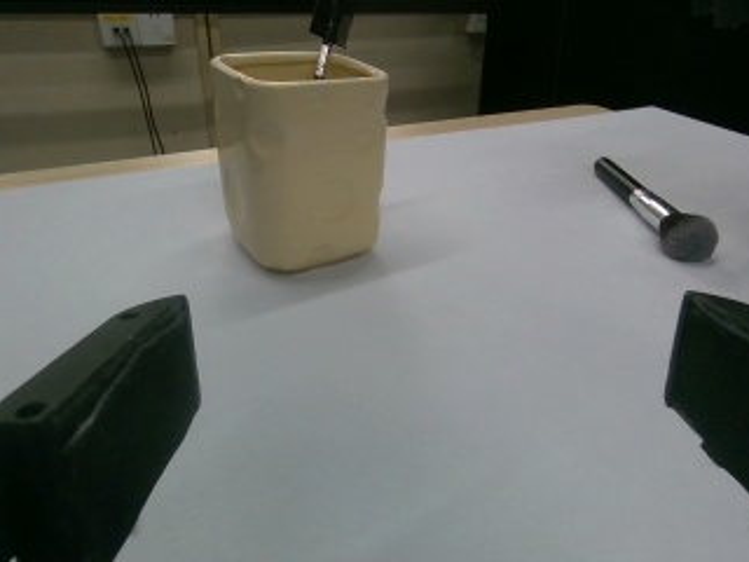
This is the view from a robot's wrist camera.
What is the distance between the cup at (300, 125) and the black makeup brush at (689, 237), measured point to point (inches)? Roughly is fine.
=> 10
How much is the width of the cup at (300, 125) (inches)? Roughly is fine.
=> 4
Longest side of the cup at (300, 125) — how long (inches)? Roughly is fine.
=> 5
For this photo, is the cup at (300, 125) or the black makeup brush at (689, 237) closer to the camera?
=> cup
